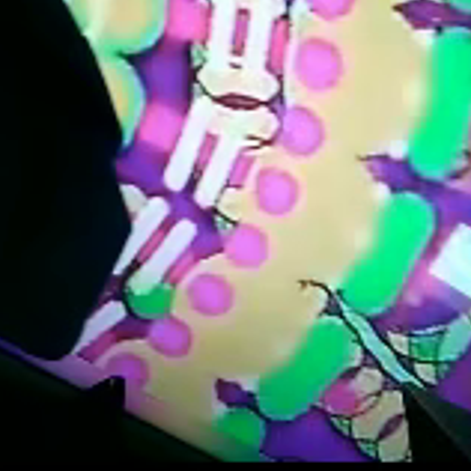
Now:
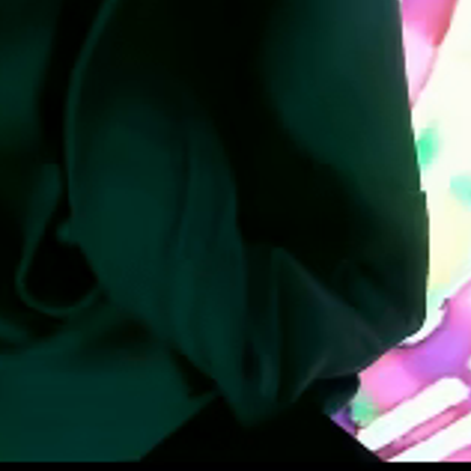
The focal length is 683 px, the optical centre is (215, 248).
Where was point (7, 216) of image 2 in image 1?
out of view
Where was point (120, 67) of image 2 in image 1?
out of view
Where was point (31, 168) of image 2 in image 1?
out of view
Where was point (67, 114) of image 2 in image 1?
out of view
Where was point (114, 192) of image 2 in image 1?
out of view
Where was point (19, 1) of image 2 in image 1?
out of view
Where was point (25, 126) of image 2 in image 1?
out of view
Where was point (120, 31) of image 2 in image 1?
out of view
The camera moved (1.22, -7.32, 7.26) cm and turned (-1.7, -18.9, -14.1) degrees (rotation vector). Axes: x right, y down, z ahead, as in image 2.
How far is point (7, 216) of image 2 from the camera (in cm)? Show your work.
Same point in image 1: out of view, so can't triangulate
Estimated depth ≈ 21.3 cm
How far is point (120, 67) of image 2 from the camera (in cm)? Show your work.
Same point in image 1: out of view, so can't triangulate
Estimated depth ≈ 18.0 cm
